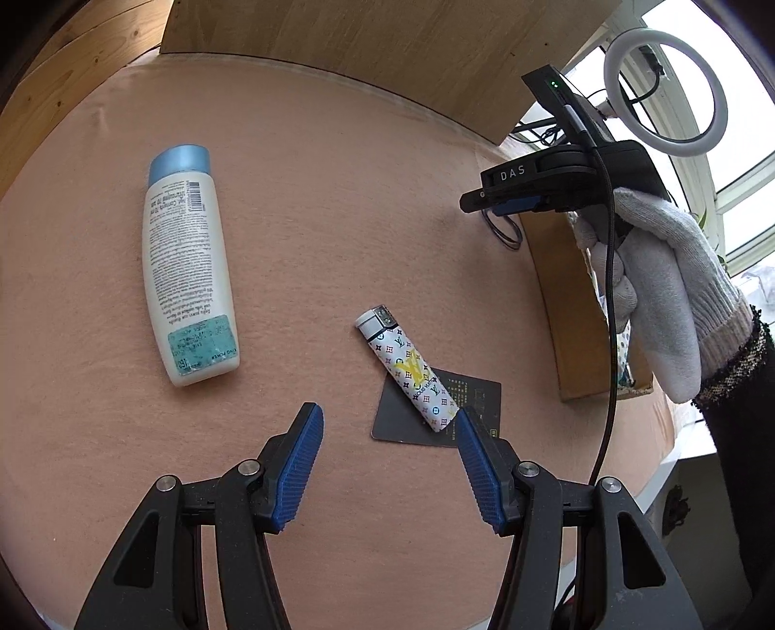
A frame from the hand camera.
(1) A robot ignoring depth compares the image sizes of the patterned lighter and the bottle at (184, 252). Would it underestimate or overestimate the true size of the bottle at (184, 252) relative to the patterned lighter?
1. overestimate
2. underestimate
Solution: 1
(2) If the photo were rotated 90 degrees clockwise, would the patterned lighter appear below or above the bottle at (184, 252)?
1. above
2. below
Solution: 2
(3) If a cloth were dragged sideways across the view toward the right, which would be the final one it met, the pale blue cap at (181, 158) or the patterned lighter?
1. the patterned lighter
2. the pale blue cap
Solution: 1
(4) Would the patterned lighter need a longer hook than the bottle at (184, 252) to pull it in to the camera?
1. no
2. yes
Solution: 2
